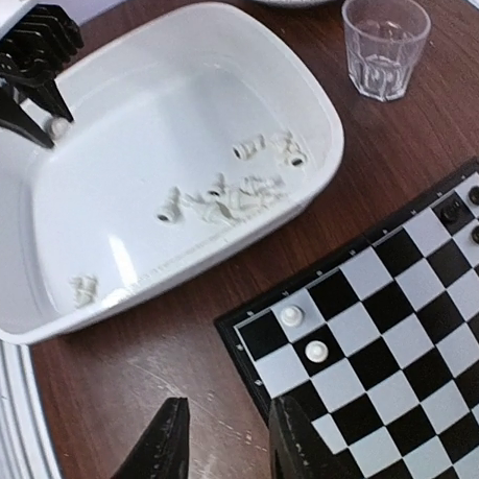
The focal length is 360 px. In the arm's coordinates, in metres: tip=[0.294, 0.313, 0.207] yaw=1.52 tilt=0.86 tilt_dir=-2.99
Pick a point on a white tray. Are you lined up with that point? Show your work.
White tray: at (73, 244)
Going straight down, the gripper lands at: (286, 388)
Error right in the picture ≈ -0.213 m
Error up in the picture ≈ 0.144 m
Picture right, in the arm's axes = (cos(yaw), sin(yaw)) = (cos(1.52), sin(1.52)) = (0.051, 0.999)
Picture up, in the arm's axes = (-sin(yaw), cos(yaw)) = (-0.999, 0.051)
Move = error right · picture right + error up · picture up = -0.213 · (0.051, 0.999) + 0.144 · (-0.999, 0.051) = (-0.155, -0.205) m
Goal = tip + move = (0.294, 0.313) + (-0.155, -0.205) = (0.139, 0.108) m
Length of the move = √((-0.155)² + (-0.205)²) = 0.257 m
Lined up (within 0.02 m)? 0.257 ≥ 0.02, so no
